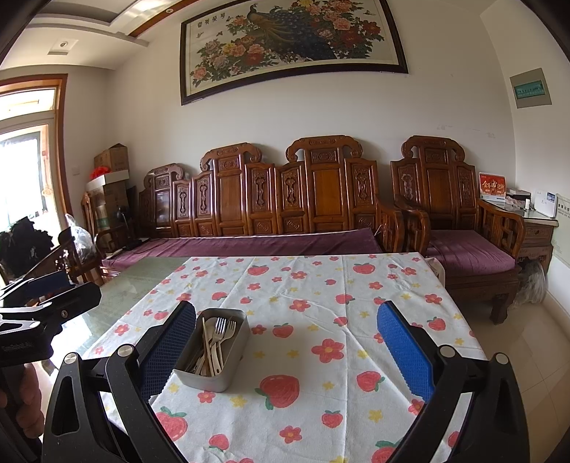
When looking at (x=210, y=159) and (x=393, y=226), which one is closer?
(x=393, y=226)

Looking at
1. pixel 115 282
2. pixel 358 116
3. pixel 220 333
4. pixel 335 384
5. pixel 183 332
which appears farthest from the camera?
pixel 358 116

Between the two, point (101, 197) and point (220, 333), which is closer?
point (220, 333)

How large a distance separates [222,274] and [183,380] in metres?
0.50

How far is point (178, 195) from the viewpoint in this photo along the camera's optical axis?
5.757 ft

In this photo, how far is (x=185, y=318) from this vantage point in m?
0.10

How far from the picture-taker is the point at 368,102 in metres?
1.30

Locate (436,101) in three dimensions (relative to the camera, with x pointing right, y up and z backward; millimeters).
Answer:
(1095, 961, -1156)

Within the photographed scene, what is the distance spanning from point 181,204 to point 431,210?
191.7cm

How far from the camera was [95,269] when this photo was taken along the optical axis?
1.43 meters

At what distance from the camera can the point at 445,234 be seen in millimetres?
1154

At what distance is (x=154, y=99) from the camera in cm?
161.3

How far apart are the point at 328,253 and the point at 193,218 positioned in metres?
1.15

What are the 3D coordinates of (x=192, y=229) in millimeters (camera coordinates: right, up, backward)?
(-756, 20, -1734)

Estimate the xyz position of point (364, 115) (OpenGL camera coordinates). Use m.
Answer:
(0.540, 0.806, -1.336)

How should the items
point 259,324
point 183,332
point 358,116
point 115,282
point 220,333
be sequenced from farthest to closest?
point 358,116 > point 115,282 > point 259,324 > point 220,333 > point 183,332

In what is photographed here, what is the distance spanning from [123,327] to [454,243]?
1.53 metres

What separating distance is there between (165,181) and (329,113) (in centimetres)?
147.2

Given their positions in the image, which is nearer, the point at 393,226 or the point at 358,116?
the point at 393,226

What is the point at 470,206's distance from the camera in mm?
1190

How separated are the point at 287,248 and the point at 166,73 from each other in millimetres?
1961

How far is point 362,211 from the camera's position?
1.41m

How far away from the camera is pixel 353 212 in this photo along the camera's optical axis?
1428 millimetres
